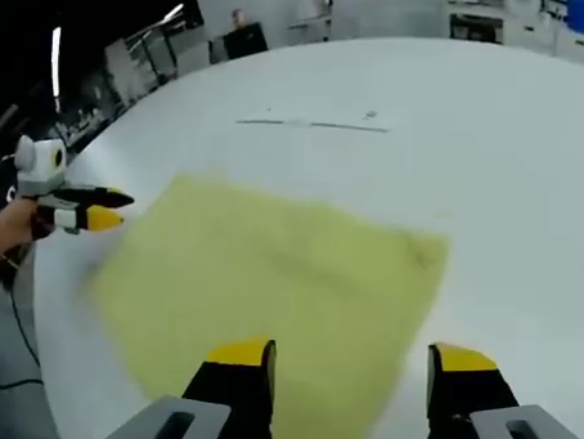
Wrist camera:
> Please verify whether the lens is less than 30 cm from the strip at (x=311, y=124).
No.
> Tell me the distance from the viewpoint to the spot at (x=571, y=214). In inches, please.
5.7 in.
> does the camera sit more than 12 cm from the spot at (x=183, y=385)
Yes.
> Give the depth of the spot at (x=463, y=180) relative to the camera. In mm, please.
217 mm.
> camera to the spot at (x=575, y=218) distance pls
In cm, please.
14.0 cm.
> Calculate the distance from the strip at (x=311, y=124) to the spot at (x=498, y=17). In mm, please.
1987 mm.
